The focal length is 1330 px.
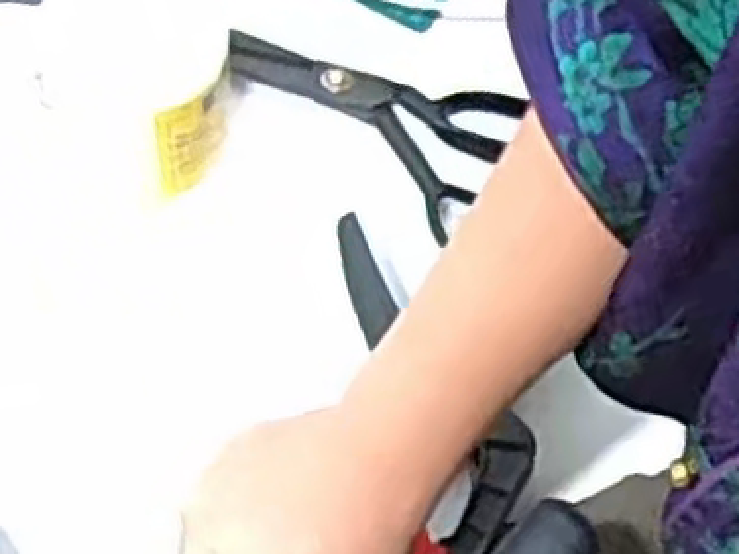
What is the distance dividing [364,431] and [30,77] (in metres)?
0.334

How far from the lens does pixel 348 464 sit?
0.463 m

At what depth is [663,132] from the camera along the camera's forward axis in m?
0.387

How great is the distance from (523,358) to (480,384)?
1.7 centimetres

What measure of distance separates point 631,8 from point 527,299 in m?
0.103

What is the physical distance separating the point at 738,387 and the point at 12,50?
46.6 cm

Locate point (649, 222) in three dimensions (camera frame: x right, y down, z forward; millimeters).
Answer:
(83, -16, 403)

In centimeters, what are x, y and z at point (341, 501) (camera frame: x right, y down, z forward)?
(-1.0, 7.9, 46.3)

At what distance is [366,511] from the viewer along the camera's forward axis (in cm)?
45.9

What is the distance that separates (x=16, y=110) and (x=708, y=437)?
1.391 ft

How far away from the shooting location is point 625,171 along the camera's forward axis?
15.84 inches

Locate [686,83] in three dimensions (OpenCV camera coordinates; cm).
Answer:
(8.9, -5.5, 38.2)

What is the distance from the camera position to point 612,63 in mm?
384

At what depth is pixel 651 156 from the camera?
39.2 cm

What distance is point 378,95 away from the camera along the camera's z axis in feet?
2.253

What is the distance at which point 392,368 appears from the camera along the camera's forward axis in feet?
1.504

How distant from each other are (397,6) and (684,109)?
0.359 metres

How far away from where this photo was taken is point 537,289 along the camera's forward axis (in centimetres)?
43.5
